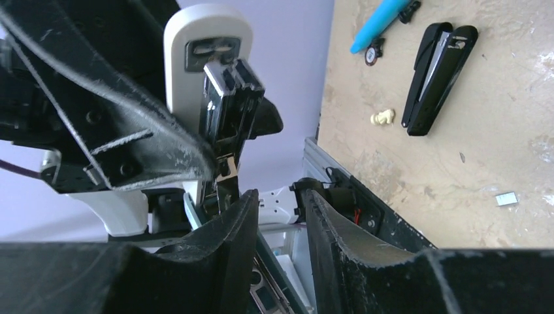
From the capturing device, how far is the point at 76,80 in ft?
0.379

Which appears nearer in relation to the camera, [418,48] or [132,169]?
[132,169]

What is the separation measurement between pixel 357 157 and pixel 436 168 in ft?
0.692

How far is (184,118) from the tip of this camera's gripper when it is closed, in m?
0.067

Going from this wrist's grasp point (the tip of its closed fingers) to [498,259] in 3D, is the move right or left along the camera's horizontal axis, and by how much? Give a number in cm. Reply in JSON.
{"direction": "right", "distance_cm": 2.7}

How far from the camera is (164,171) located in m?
0.129

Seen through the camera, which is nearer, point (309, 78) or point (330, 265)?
point (330, 265)

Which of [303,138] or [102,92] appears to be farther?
[303,138]

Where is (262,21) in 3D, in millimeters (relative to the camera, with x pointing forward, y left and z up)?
(693, 47, 342)

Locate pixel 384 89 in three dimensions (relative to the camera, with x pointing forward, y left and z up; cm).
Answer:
(51.3, -18.6, 12.9)

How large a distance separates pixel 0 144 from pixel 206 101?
84.6cm

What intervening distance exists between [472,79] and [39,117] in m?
0.447

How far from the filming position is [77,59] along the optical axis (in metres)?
0.118

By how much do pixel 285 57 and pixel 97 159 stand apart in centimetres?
66.8

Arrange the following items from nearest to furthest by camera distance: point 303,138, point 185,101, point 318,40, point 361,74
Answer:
point 185,101, point 361,74, point 318,40, point 303,138

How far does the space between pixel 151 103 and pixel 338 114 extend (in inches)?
23.85

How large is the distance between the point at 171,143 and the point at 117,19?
89 mm

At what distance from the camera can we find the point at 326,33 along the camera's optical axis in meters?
0.746

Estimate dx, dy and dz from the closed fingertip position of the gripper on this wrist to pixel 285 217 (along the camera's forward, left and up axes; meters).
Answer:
(0.389, -0.009, -0.081)

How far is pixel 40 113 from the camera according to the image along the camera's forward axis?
0.208m

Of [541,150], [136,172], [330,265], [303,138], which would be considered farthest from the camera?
[303,138]

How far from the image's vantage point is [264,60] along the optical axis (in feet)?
2.403

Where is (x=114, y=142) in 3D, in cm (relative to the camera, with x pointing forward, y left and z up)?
(13.3, 7.9, 0.8)

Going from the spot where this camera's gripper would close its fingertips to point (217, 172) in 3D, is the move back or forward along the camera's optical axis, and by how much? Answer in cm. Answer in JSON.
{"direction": "back", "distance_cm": 4.1}

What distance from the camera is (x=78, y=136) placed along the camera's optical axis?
13.6cm

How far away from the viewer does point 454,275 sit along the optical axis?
0.103ft

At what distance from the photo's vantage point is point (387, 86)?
0.505 meters
